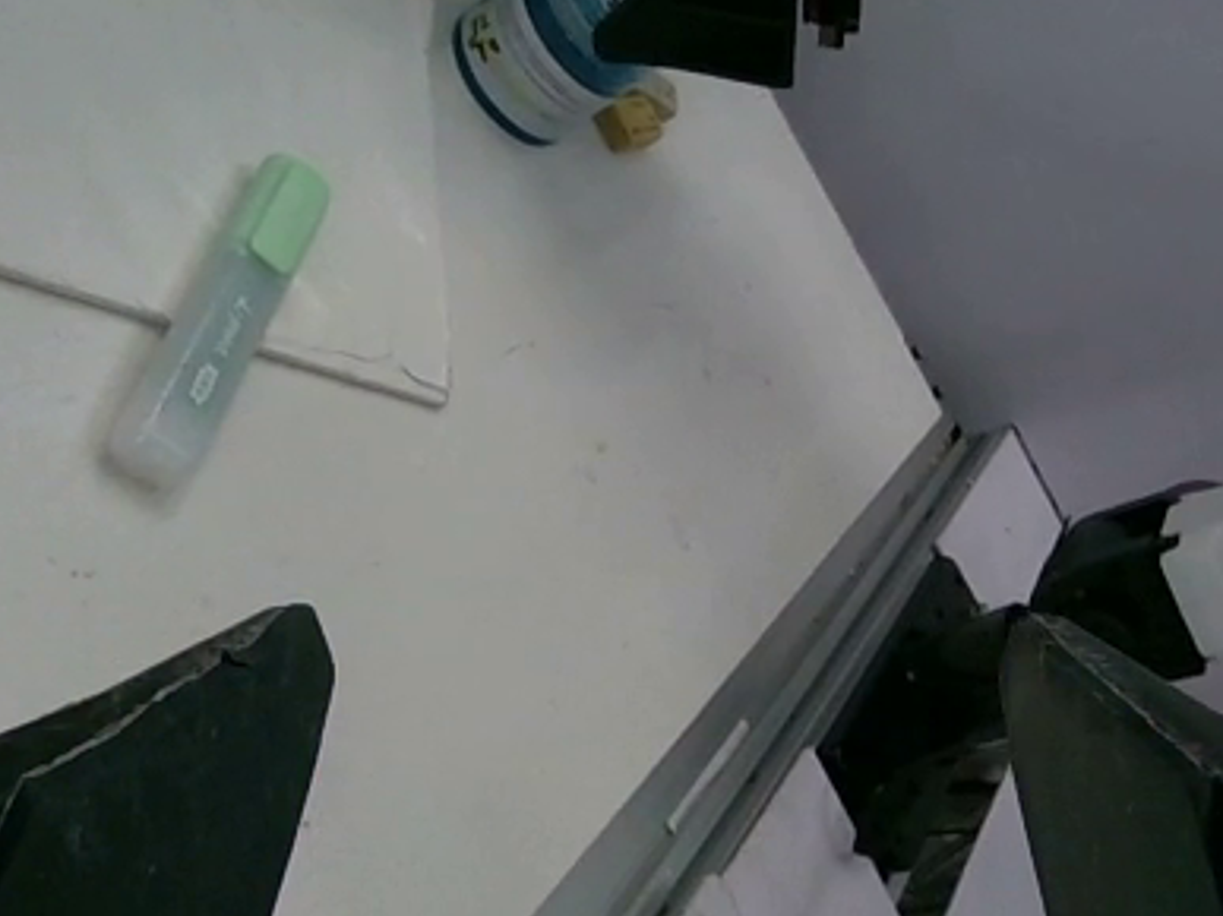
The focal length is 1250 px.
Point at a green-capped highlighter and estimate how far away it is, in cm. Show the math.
Location: (181, 393)
Endpoints: (185, 301), (256, 341)
Apparent size = sqrt((256 - 185)^2 + (341 - 301)^2) = 81 px
True size: about 2.2 cm
Depth = focal length * true size / apparent size = 1250 * 2.2 / 81 = 34.0 cm
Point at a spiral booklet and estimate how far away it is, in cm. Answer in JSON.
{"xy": [26, 14], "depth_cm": 34.1}
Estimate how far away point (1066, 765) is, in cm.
12.3
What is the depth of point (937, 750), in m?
0.593
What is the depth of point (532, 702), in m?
0.414
